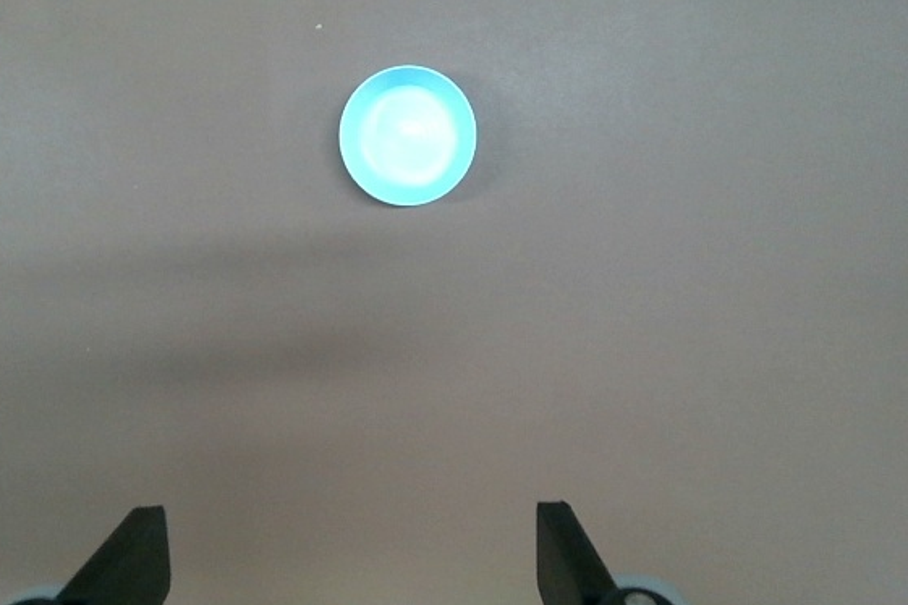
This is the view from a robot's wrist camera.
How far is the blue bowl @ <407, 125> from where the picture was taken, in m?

~0.576 meters

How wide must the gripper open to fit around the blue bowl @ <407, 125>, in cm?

~12.3 centimeters

